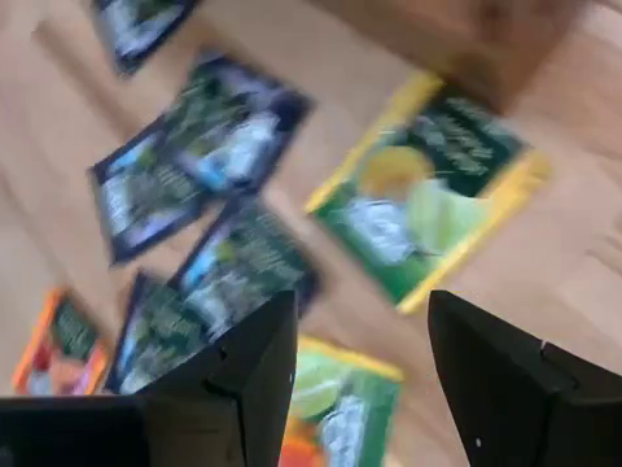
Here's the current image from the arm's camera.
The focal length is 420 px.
[request] How far does pixel 222,212 lie from the point of view of this shot? Measure in centimeters. Roughly is fine. Tell me briefly.
[reply] About 21cm.
[request] How far does pixel 442,267 lie from the point of view of this shot? Measure in centimeters. Roughly is fine. Tell me briefly.
[reply] About 16cm.
[request] How far does pixel 42,142 lie from the point of view of this shot? Measure in centimeters. Roughly is fine. Tell me briefly.
[reply] About 30cm.
[request] How far does pixel 272,169 lie from the point of view of this shot? Measure in centimeters. Roughly is fine. Tell me briefly.
[reply] About 20cm.
[request] How far does pixel 202,36 lie from the point of view of this shot? Measure in centimeters. Roughly is fine. Tell me briefly.
[reply] About 23cm.
[request] How far does pixel 78,344 lie from the point of view of this shot? Measure in centimeters. Roughly is fine. Tell me briefly.
[reply] About 25cm.
